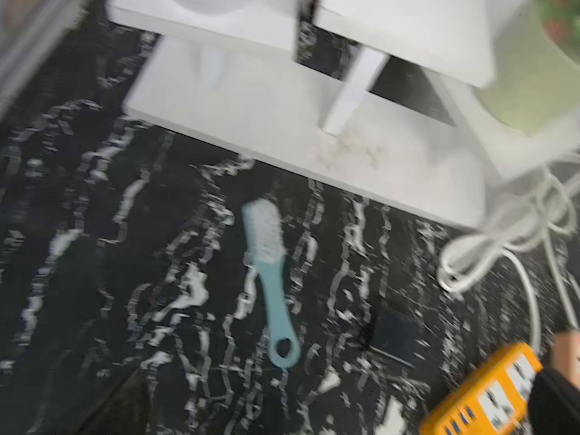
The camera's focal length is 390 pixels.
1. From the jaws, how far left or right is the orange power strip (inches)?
I'd say 5.1 inches right.
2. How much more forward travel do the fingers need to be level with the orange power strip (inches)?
It's 7.0 inches.
